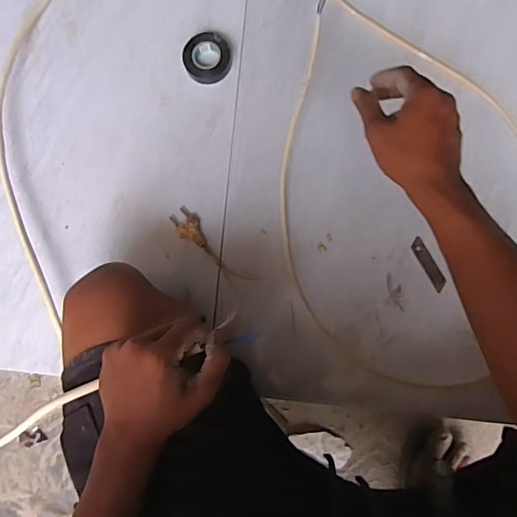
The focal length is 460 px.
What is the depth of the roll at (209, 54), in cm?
63.0
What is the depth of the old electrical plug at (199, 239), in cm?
61.0
